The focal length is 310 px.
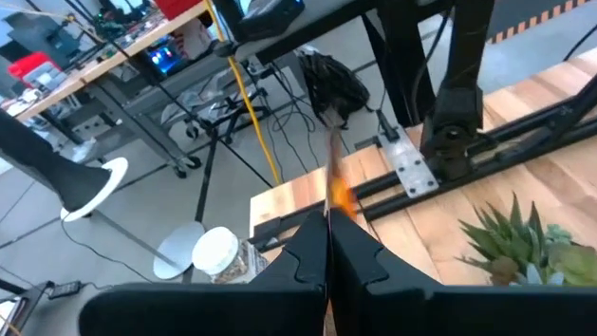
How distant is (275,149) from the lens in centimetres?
217.6

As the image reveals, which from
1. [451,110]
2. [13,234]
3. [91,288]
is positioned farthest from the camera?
[13,234]

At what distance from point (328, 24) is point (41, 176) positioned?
57.00 inches

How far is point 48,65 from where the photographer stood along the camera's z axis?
2.338 m

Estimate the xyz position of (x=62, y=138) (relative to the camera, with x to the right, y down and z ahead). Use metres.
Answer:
(-2.504, -0.317, 3.228)

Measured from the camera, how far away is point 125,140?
3.075m

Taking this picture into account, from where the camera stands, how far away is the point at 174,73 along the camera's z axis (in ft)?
7.103

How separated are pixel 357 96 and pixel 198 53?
117.6 cm

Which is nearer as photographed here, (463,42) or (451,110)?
(463,42)

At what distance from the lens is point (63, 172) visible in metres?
1.392

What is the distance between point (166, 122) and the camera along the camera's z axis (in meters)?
2.400

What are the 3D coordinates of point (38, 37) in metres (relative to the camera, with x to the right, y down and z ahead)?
(-2.812, -1.412, 3.303)

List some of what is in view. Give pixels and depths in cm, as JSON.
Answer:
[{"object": "white-capped jar", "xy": [220, 254], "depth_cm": 28.1}]

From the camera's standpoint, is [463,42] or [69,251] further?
[69,251]

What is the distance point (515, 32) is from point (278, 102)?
5.666 ft

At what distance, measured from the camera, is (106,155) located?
3.338m

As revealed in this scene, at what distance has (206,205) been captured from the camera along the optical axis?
215.5cm

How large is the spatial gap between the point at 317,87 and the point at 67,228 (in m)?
2.732
